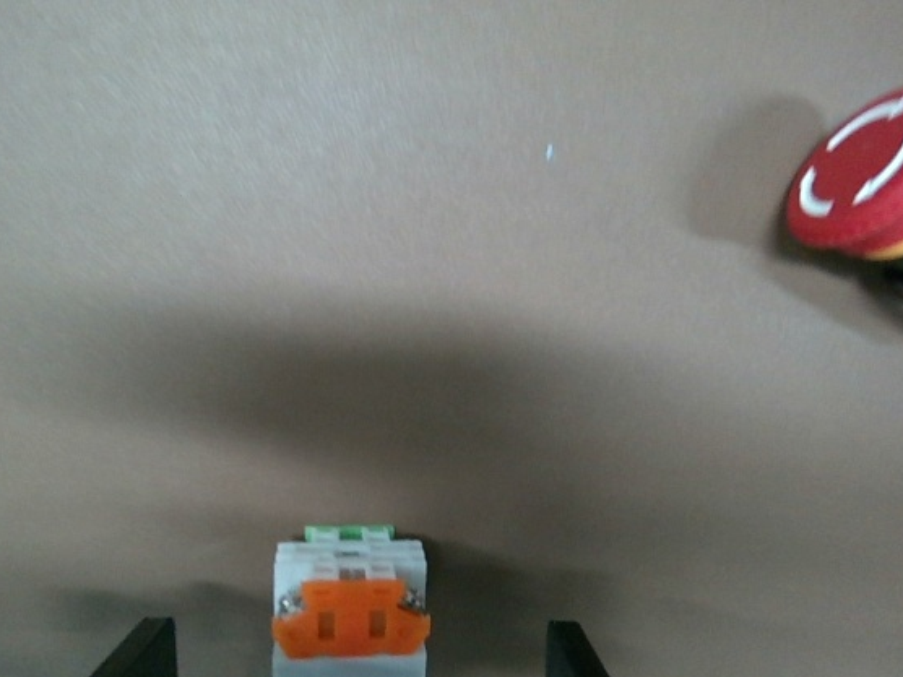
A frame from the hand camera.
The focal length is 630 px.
how far should the hand go to the side and up or down to be in front of the red cap at (x=855, y=190)
Answer:
right 11.1 cm and up 11.0 cm
